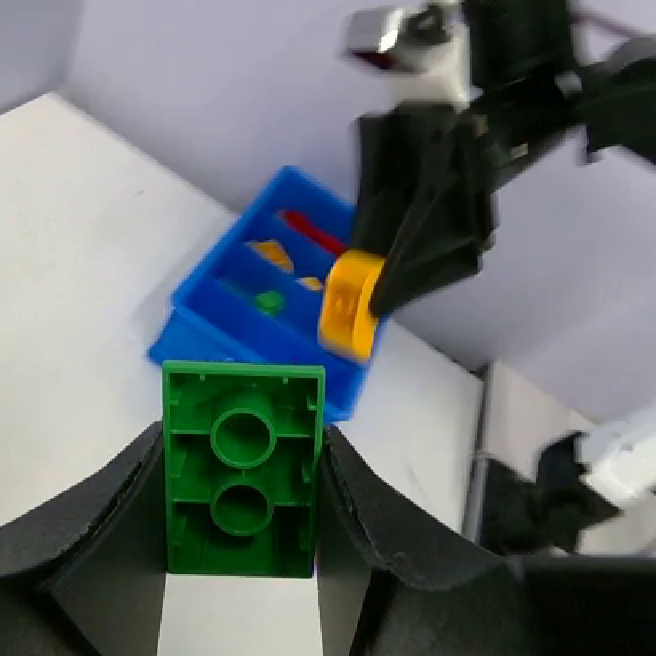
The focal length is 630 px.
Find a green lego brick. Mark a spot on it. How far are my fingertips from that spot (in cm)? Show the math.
Where the fingertips would meet: pixel (244, 435), depth ≈ 14.9 cm
Green lego brick: pixel (242, 424), depth ≈ 12.9 cm
Ahead = object depth − fingertip depth = 12.9 − 14.9 = -2.0 cm
Right of the fingertips ≈ 0.0 cm
Down from the fingertips ≈ -0.5 cm
Distance = √(ahead² + right² + down²) = √((-2.0)² + 0.0² + (-0.5)²) = 2.1 cm
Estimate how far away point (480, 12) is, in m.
0.37
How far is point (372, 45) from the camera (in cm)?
33.9
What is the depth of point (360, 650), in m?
0.07
